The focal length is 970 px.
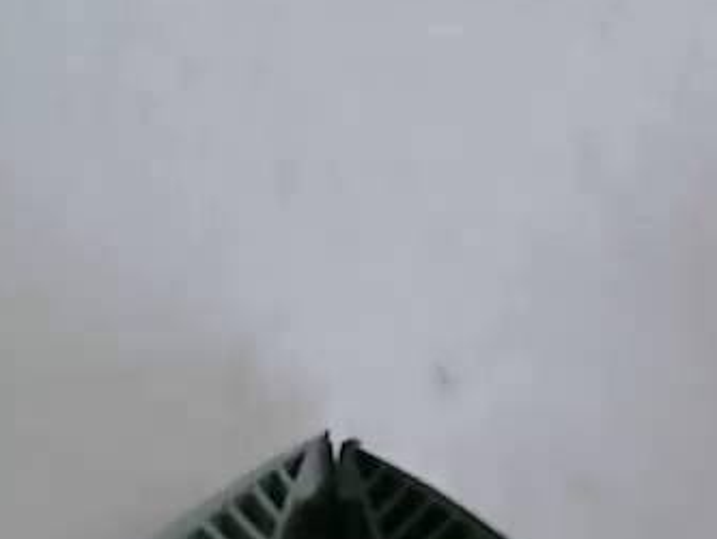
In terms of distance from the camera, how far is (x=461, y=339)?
0.149 meters

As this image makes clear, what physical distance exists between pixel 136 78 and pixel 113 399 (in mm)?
51

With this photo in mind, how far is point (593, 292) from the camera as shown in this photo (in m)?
0.149

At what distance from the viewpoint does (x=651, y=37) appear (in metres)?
0.154

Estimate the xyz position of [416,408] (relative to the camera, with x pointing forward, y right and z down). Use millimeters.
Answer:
(148, 9, 21)

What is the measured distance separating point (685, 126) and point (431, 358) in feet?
0.177

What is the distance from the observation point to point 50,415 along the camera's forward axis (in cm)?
15.1

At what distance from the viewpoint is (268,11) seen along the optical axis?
0.522ft

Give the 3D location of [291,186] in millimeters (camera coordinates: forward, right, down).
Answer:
(154, -11, -13)

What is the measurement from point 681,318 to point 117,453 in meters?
0.089

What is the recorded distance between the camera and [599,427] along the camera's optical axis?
0.145 meters

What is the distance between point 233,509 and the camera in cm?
11.0

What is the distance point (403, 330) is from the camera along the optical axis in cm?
15.0

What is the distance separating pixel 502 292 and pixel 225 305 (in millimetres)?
43

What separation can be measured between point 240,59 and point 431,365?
0.058 meters

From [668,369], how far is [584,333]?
0.045 ft

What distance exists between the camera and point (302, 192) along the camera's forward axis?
6.07 inches

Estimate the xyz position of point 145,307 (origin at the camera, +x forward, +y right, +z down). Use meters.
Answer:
(0.153, -0.033, 0.006)
